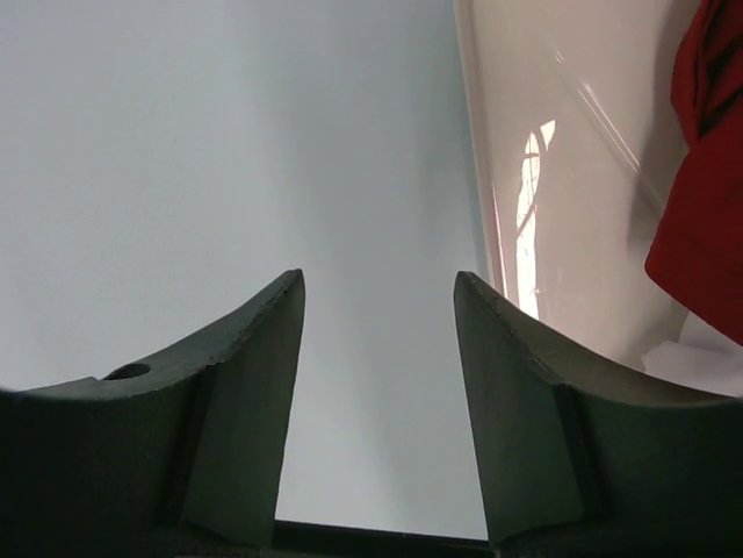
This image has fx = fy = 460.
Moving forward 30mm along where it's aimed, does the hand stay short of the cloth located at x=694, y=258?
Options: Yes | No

Yes

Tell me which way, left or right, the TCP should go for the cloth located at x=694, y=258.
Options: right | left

right

